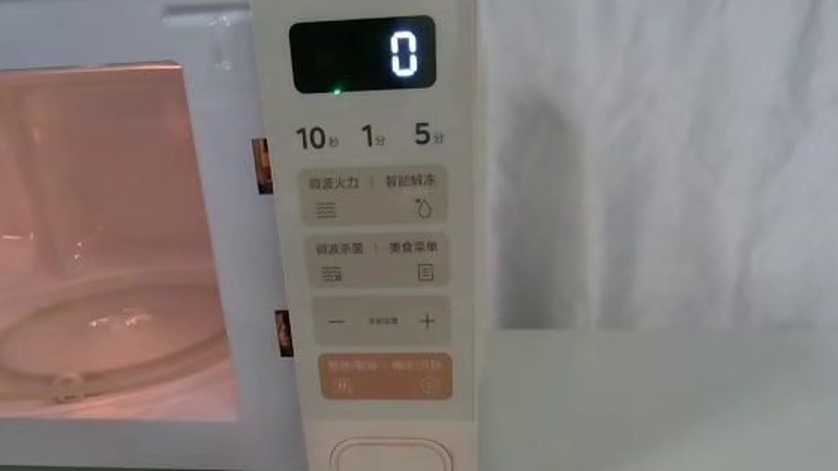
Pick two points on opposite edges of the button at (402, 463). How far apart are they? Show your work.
Actual size ≈ 5.7 cm
Edge pixels: (332, 463), (451, 463)
Size in the image = 451 − 332 = 119 px
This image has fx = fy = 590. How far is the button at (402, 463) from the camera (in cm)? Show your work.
Distance from the camera = focal length × actual size ÷ size in the image = 590 × 5.7 ÷ 119 = 28.3 cm
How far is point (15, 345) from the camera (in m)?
0.41
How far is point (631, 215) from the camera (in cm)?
55.3
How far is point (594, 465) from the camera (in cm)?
33.9
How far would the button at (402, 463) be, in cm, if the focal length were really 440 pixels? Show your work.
Distance from the camera = focal length × actual size ÷ size in the image = 440 × 5.7 ÷ 119 = 21.1 cm
